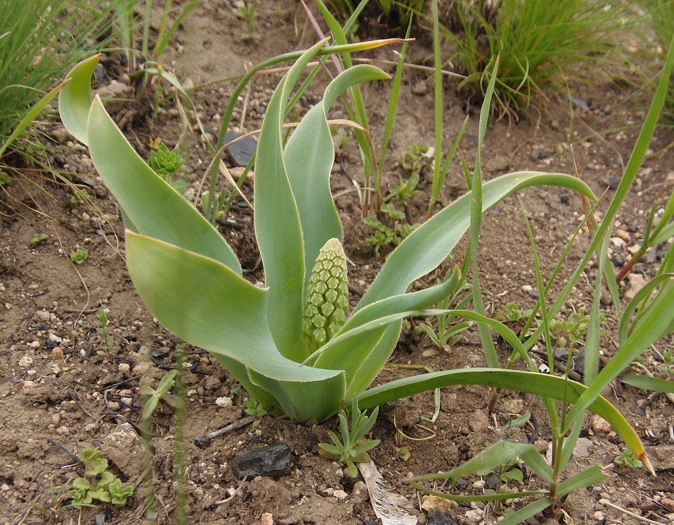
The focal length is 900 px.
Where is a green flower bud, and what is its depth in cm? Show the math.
Location: (326, 297)
Endpoints: (314, 351), (335, 239)
Apparent size = sqrt((335 - 314)^2 + (351 - 239)^2) = 114 px
True size ≈ 5.5 cm
Depth = focal length * true size / apparent size = 900 * 5.5 / 114 = 43.4 cm
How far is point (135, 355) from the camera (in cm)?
50.1
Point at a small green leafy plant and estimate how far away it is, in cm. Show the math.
Location: (352, 439)
Endpoints: (342, 461), (377, 406)
Apparent size = sqrt((377 - 342)^2 + (461 - 406)^2) = 65 px
True size ≈ 3.2 cm
Depth = focal length * true size / apparent size = 900 * 3.2 / 65 = 44.3 cm
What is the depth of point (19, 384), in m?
0.466
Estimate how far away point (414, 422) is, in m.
0.484
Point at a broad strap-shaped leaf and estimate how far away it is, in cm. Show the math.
Location: (281, 224)
Endpoints: (286, 356), (302, 54)
Apparent size = sqrt((302 - 286)^2 + (356 - 54)^2) = 302 px
True size ≈ 14.8 cm
Depth = focal length * true size / apparent size = 900 * 14.8 / 302 = 44.1 cm
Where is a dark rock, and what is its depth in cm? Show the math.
Location: (262, 462)
Endpoints: (232, 469), (290, 455)
Apparent size = sqrt((290 - 232)^2 + (469 - 455)^2) = 60 px
True size ≈ 2.9 cm
Depth = focal length * true size / apparent size = 900 * 2.9 / 60 = 43.5 cm
